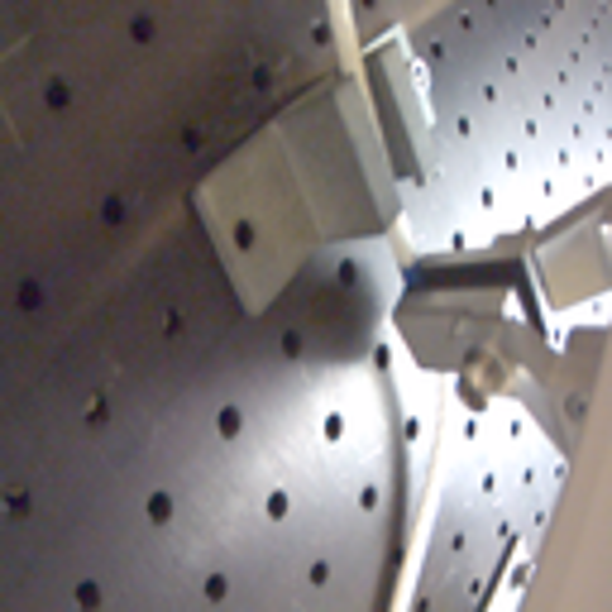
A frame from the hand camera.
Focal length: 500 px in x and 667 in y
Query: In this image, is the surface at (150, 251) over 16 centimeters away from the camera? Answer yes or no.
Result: no
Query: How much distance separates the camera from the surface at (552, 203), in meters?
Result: roughly 0.226 meters
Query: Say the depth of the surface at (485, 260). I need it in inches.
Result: roughly 5.0 inches
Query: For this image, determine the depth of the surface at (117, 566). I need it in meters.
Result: roughly 0.109 meters
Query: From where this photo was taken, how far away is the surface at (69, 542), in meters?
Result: roughly 0.102 meters
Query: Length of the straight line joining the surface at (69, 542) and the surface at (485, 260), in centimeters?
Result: roughly 11.6 centimeters
